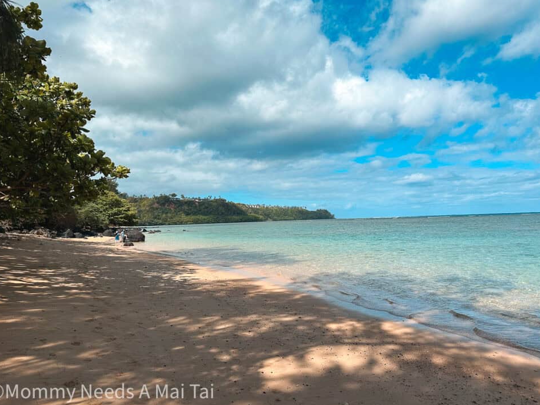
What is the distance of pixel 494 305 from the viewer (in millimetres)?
8414

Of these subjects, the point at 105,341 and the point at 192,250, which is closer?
the point at 105,341

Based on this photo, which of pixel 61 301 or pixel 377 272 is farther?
pixel 377 272

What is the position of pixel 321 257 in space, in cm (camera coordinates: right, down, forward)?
(323, 342, 1942)

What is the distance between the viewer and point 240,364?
4.07 meters

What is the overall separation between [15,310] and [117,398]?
3.72m

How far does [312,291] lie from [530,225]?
211 ft

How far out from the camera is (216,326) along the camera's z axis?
5.71 m

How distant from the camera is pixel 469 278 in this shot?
40.3 ft

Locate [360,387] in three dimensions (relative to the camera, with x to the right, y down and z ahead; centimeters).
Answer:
(105, 215, 362)

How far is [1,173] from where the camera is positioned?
7754 millimetres

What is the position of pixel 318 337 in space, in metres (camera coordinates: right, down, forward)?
(0.84, 2.32, 5.36)

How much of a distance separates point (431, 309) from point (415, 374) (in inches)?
179

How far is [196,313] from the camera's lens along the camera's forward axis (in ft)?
21.4

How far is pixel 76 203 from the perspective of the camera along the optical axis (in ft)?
29.1

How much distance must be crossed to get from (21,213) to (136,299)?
8.82m

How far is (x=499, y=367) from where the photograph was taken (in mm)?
4405

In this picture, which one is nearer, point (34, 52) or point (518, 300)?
point (34, 52)

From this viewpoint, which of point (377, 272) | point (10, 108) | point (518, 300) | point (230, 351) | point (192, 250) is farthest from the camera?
point (192, 250)

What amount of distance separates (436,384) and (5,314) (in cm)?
656

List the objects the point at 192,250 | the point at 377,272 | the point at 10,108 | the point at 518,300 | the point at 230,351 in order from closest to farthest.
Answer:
the point at 230,351, the point at 10,108, the point at 518,300, the point at 377,272, the point at 192,250

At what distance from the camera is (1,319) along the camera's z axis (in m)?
4.83

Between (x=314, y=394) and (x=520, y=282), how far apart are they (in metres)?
11.8
